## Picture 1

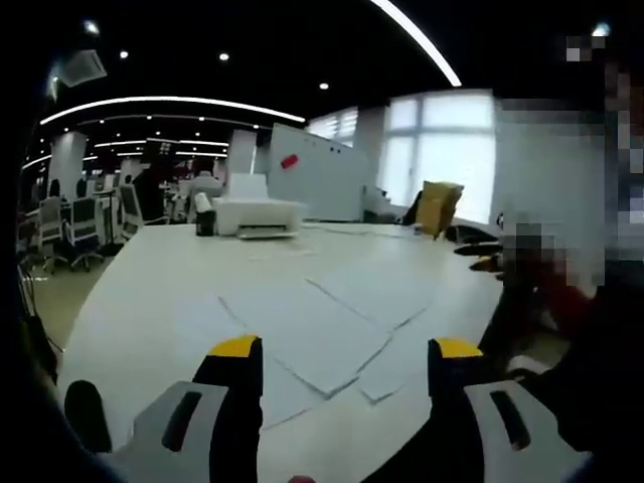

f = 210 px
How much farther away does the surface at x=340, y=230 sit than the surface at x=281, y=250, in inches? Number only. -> 21.7
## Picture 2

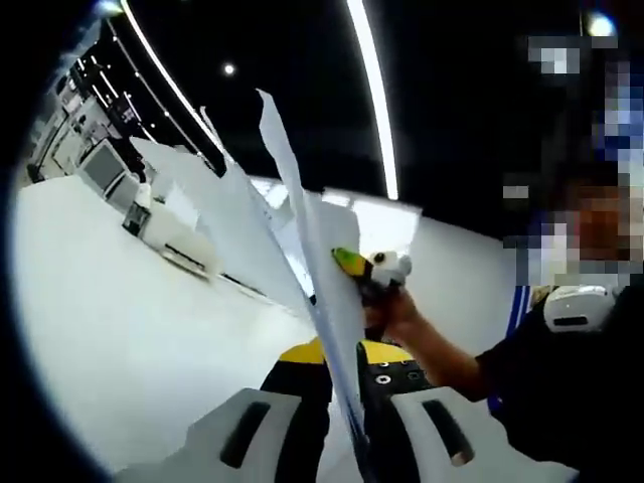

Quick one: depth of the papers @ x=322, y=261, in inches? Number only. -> 9.6
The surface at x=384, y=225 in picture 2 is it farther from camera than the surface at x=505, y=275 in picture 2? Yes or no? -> yes
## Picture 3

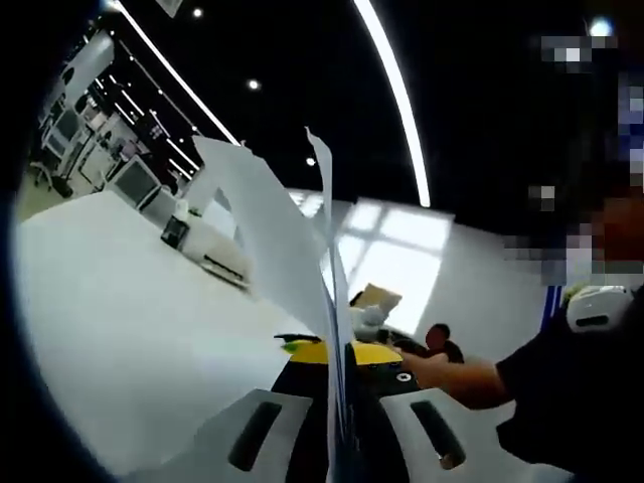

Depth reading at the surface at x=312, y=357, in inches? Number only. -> 3.6
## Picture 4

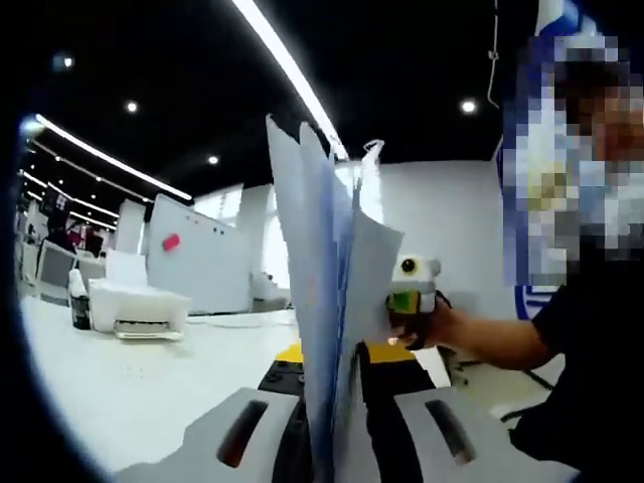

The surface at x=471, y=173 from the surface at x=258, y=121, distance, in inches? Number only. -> 114.1
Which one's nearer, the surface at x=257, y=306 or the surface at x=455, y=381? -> surface at x=455, y=381
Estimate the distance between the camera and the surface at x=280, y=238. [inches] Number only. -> 117.0
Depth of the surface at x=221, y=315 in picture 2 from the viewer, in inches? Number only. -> 16.3
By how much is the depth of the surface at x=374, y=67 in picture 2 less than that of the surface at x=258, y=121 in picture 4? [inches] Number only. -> 40.7
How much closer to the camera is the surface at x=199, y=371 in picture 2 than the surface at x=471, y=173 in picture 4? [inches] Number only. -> 84.3
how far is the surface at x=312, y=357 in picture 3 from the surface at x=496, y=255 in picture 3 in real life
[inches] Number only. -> 119.6
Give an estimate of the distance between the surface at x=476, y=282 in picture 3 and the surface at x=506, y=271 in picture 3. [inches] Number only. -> 18.7
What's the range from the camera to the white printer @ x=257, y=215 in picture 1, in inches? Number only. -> 34.0
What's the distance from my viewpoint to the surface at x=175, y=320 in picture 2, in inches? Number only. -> 9.1
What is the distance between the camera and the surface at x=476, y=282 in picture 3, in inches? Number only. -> 88.8
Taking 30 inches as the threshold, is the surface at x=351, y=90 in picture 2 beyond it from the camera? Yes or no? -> yes
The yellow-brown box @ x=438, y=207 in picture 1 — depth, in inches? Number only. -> 61.5
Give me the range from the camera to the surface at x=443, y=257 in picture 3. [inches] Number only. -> 102.6
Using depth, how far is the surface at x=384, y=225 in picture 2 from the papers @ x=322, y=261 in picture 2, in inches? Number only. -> 114.6
